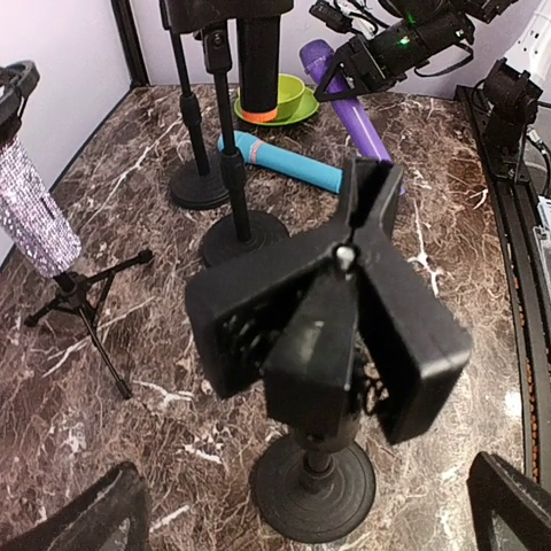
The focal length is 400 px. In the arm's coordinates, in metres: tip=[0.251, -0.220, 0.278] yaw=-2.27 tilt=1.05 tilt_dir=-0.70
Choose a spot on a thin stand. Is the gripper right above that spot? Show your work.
Thin stand: pixel (72, 297)
Going straight down, the gripper lands at: (309, 514)
Offset right in the picture: about -0.239 m
Offset up in the picture: about 0.183 m
Picture right, in the arm's axes = (cos(yaw), sin(yaw)) = (cos(-2.27), sin(-2.27)) = (-0.644, -0.765)
Picture up, in the arm's axes = (-sin(yaw), cos(yaw)) = (0.765, -0.644)
Move = offset right * picture right + offset up * picture up = -0.239 * (-0.644, -0.765) + 0.183 * (0.765, -0.644) = (0.294, 0.065) m
Goal = tip + move = (0.251, -0.220) + (0.294, 0.065) = (0.545, -0.155) m
Distance to move = sqrt(0.294^2 + 0.065^2) = 0.301 m
Lined up (within 0.02 m)? 0.301 >= 0.02, so no
